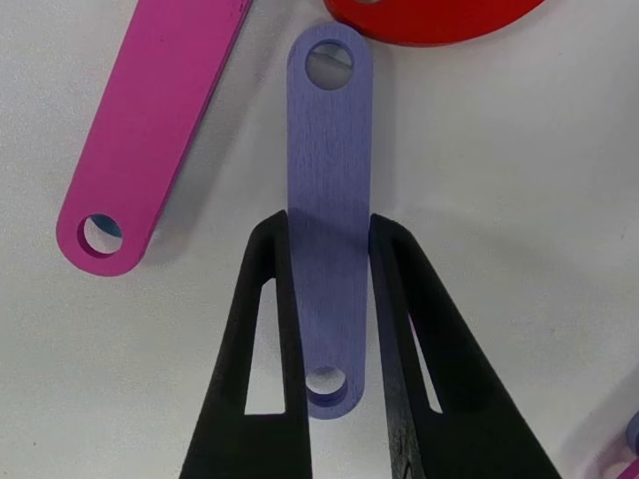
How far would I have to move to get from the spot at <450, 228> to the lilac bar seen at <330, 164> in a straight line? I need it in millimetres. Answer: 35
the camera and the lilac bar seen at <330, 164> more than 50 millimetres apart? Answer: Yes
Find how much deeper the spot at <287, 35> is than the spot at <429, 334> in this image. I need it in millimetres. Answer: 26
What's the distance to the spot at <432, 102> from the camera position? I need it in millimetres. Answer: 130
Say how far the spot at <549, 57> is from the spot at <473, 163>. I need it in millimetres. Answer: 28
